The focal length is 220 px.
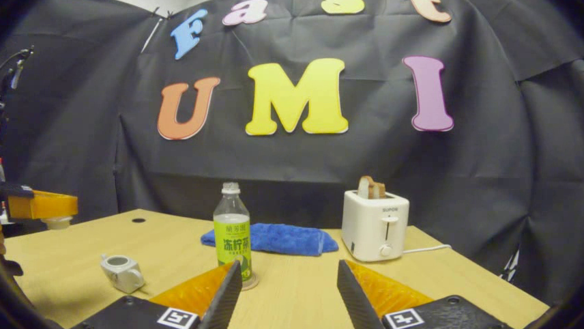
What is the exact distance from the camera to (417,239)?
534 millimetres

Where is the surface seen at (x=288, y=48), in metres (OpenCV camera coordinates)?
(-0.016, -0.522, 0.768)

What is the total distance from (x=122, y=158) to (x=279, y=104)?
2.976ft

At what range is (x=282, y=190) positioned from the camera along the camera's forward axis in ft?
2.394

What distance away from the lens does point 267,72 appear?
0.780m

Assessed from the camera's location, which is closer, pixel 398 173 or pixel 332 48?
pixel 398 173

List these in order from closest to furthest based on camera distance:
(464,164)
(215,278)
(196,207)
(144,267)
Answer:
(215,278) → (144,267) → (464,164) → (196,207)

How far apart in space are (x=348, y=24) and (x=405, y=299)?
3.214 feet

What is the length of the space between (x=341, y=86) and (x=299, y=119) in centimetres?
19.5

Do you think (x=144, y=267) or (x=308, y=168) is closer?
(x=144, y=267)

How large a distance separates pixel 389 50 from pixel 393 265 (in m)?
0.779

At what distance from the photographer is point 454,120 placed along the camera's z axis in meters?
0.551

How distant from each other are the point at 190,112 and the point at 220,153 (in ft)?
0.931

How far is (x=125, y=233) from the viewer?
0.536 metres

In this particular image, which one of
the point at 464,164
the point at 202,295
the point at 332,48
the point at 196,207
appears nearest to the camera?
the point at 202,295

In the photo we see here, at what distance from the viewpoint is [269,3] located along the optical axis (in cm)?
82.5

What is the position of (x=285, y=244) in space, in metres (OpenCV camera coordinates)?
(-0.016, 0.226, 0.522)

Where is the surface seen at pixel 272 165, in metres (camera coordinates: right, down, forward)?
(-0.065, 0.004, 0.745)

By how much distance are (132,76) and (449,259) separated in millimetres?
1710

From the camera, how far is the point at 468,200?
540mm

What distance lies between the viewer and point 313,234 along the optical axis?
584mm

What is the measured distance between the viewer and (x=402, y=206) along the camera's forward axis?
0.421 m

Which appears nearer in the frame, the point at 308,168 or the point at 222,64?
the point at 308,168
